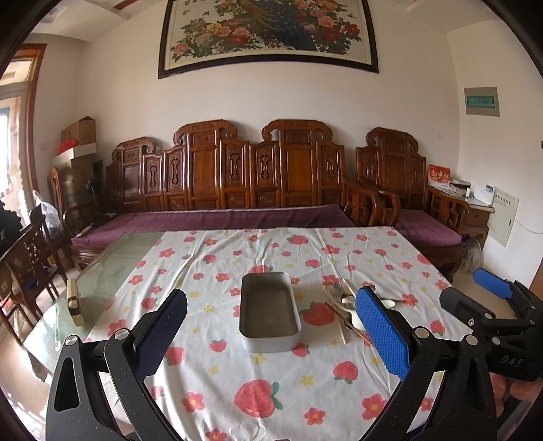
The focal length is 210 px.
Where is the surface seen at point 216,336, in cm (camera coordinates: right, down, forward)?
(-12.1, 23.4, 41.2)

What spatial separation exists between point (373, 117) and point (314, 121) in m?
0.518

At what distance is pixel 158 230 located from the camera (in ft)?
3.894

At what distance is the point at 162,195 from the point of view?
1.520 metres

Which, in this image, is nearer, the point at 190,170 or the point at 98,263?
the point at 98,263

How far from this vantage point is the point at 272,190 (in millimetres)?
1502

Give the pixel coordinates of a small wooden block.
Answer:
(75, 302)

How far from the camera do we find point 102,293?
0.491 meters

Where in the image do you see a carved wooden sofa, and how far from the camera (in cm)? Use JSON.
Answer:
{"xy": [238, 190], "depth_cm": 150.5}

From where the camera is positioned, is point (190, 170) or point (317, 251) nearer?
point (317, 251)

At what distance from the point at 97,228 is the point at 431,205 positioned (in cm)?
270.6

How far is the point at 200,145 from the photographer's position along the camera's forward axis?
56.62 inches

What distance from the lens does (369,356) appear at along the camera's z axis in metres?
0.342

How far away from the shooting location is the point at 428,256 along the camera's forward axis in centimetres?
97.6

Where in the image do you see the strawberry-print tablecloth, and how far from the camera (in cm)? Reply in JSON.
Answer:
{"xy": [258, 380], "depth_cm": 31.6}

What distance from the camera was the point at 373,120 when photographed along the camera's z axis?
1.367 m

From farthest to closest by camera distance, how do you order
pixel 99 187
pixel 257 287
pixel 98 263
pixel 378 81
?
pixel 99 187
pixel 378 81
pixel 98 263
pixel 257 287

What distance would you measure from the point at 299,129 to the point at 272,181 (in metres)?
0.441

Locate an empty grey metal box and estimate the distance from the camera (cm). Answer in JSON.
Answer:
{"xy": [270, 310], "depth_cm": 48.5}

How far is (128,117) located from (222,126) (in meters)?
0.967

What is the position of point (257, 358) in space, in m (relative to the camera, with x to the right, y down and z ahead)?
(-0.028, 0.255, 0.361)
